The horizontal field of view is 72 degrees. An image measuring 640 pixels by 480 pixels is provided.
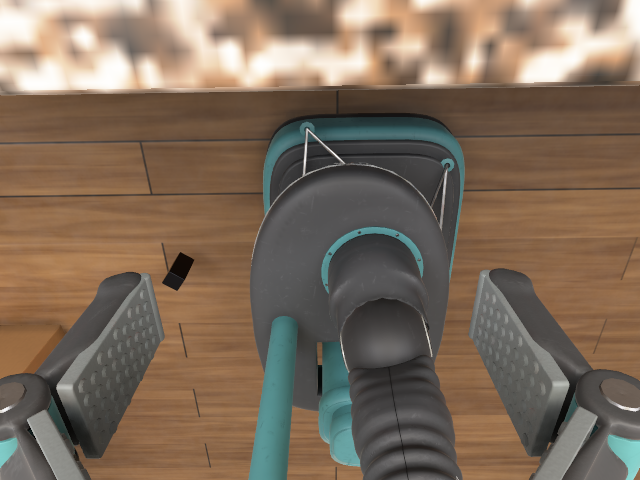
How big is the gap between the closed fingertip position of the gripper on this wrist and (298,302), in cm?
66.6

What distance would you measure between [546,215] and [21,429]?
116.9 centimetres

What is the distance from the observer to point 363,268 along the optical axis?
658 millimetres

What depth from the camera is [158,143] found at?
99.2cm

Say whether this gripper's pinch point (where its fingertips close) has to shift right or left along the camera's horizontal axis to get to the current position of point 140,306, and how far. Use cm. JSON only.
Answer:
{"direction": "left", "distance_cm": 4.8}

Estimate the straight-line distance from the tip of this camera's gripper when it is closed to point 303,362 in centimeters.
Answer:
76.0

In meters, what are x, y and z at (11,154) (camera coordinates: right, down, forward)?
(-0.707, -0.196, 1.005)

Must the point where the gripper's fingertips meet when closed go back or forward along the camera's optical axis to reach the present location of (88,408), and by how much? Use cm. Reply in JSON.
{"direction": "back", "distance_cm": 3.8}

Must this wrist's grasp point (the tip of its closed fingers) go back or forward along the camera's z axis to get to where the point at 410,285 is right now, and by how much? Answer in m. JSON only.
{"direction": "forward", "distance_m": 0.501}

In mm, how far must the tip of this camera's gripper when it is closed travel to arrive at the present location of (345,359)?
465

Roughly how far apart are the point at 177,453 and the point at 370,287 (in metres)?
1.236

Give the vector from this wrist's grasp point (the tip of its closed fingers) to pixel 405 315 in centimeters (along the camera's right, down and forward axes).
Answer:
(11.1, 7.8, 42.8)

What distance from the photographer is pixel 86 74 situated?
70 millimetres

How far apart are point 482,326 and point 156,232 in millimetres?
1076

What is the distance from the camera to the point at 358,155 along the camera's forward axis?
0.821m

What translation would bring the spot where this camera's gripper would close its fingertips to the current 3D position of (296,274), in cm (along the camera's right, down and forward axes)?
(-4.0, 4.1, 62.9)

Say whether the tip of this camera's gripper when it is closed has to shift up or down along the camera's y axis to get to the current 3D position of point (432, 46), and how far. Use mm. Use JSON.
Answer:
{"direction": "up", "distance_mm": 49}

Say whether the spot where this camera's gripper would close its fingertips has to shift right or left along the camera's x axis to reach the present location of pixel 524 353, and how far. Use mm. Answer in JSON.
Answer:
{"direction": "right", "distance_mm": 49}

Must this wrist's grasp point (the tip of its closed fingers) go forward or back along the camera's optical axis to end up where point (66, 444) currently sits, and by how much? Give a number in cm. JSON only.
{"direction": "back", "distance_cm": 5.6}

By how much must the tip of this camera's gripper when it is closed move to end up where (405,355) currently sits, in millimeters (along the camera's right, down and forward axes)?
(107, 123, 406)
